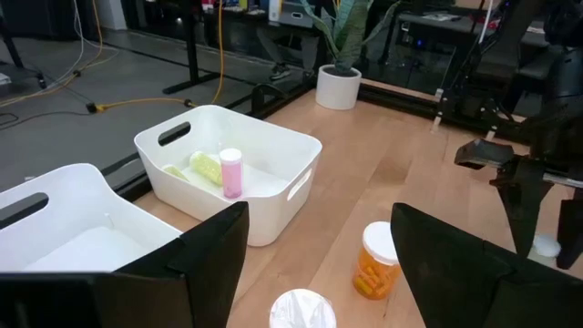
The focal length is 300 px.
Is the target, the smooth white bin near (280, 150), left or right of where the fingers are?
Left!
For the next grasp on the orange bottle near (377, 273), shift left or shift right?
Hmm, right.
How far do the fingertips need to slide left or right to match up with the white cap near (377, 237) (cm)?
My estimate is 6.3 cm to the right.
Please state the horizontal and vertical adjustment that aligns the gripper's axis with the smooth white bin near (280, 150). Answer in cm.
Move 3.0 cm to the left and 6.1 cm down.
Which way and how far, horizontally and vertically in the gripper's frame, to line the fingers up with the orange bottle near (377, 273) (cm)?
The alignment correction needed for the orange bottle near (377, 273) in the gripper's frame is 6.3 cm to the right and 12.2 cm down.
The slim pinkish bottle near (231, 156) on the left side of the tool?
Yes.
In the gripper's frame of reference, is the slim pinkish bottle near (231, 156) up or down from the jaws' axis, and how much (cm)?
Go 5.1 cm down.
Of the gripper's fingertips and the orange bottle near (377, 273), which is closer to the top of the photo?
The gripper's fingertips are closer to the top edge than the orange bottle near (377, 273).
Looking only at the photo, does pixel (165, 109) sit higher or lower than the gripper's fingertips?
Pixel (165, 109) is higher in the photo.
